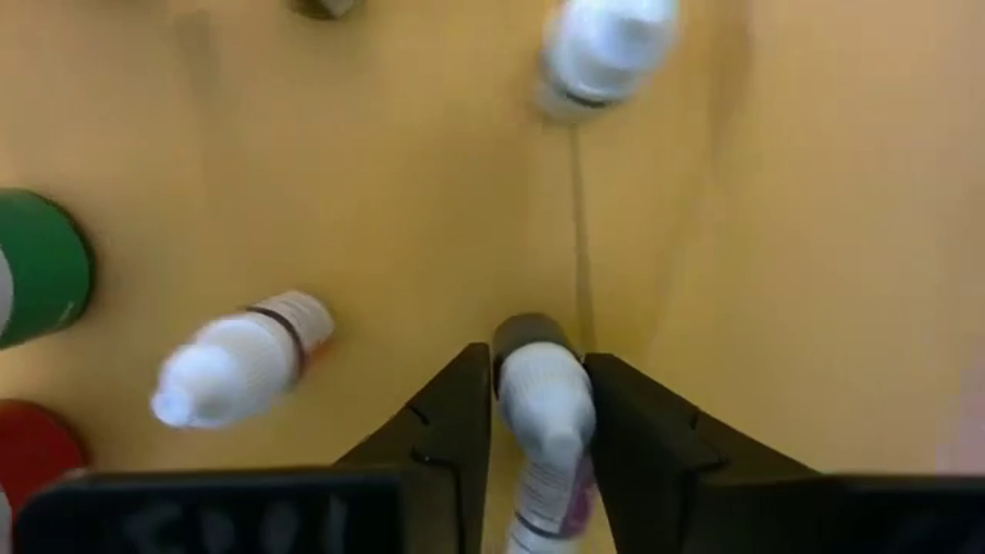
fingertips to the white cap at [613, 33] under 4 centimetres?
no
